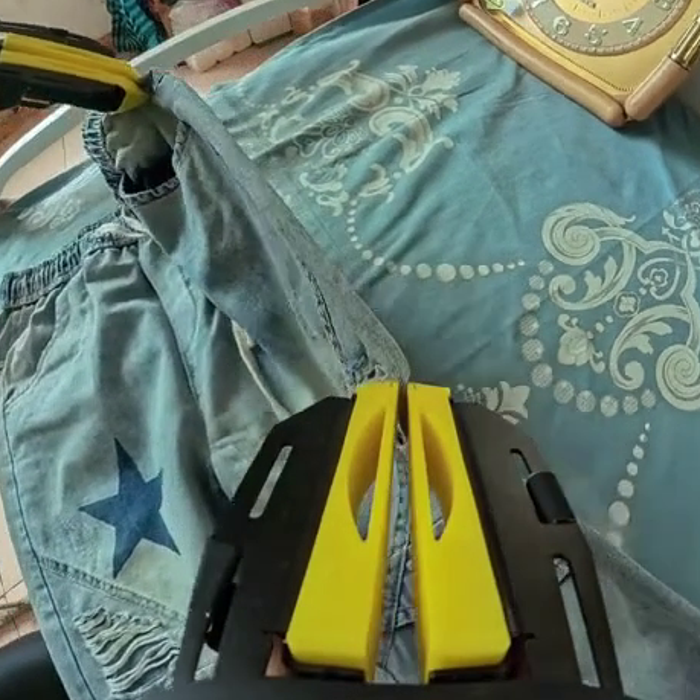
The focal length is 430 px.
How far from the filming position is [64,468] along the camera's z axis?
0.330 m

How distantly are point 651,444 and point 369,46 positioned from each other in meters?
0.577

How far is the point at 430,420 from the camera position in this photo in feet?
0.330

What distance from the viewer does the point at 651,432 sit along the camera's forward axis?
277mm

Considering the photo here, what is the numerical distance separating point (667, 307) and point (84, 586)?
561 millimetres

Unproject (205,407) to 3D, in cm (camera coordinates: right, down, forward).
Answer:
(-11.1, 4.2, 31.6)

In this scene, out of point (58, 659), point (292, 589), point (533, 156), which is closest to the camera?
point (292, 589)

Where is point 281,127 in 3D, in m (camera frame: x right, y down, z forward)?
(-0.084, -0.259, 0.466)

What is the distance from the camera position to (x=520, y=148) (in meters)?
0.405

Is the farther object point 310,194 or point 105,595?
point 310,194

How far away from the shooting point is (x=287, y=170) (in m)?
0.436

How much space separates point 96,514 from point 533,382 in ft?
1.242

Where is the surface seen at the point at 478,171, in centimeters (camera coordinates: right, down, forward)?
(12.4, -18.1, 39.9)

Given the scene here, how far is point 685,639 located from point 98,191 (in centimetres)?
75.2

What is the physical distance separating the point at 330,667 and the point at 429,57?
24.37 inches

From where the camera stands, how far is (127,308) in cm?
36.0

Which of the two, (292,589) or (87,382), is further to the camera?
(87,382)

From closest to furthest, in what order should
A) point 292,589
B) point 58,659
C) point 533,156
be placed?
1. point 292,589
2. point 58,659
3. point 533,156

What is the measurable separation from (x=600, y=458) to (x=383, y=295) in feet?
0.712

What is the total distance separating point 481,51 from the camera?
0.481 m

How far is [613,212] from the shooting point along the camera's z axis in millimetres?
358

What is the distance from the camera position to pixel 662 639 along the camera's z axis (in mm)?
210

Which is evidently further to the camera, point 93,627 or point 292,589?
point 93,627
